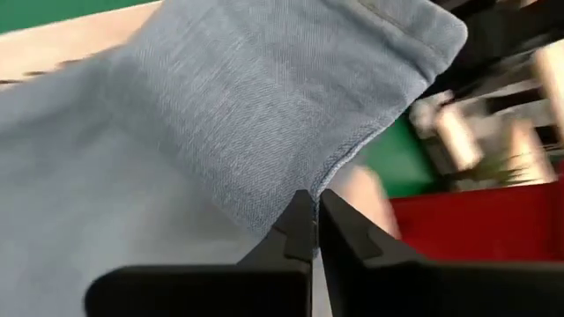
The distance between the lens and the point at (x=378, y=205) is 30.2 centimetres.
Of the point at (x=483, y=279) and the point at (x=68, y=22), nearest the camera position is the point at (x=483, y=279).
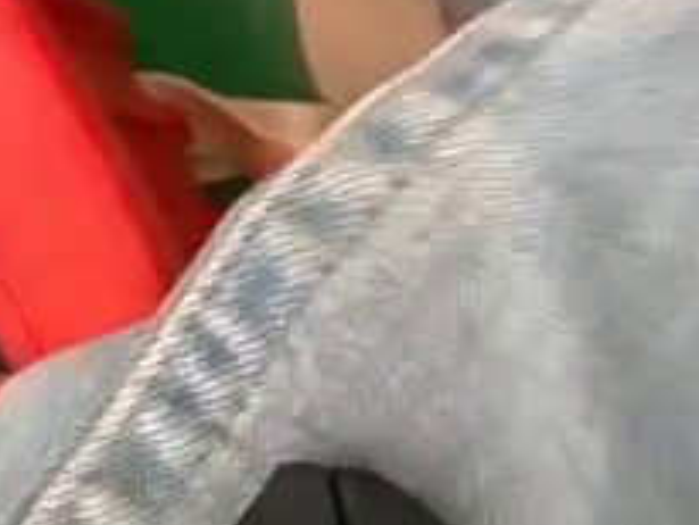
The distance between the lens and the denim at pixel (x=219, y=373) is 10.5 centimetres.
